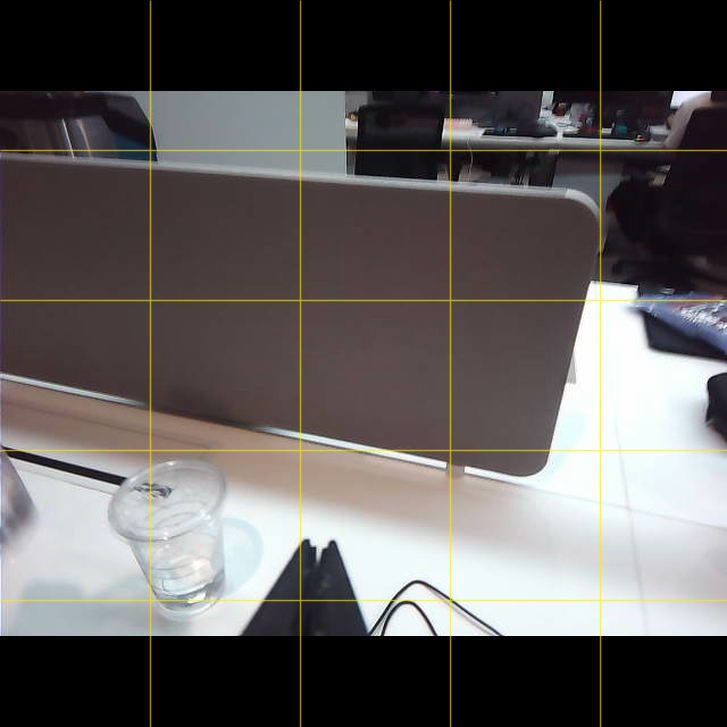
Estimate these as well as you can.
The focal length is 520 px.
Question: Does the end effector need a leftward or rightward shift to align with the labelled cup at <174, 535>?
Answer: left

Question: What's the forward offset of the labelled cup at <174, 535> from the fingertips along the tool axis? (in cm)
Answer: 22.0

